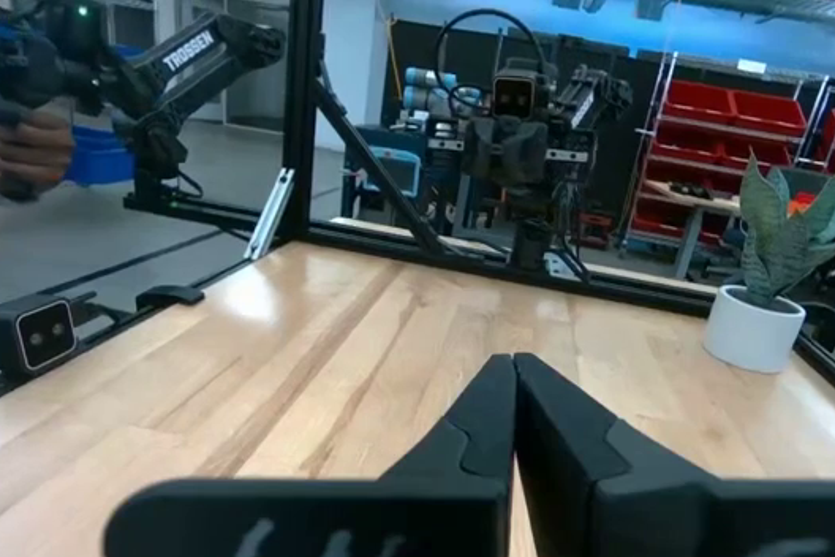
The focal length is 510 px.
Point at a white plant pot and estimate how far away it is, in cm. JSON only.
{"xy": [755, 328], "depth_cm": 56.3}
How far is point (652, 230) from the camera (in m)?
3.83
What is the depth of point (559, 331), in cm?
60.0
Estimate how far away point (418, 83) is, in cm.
262.3
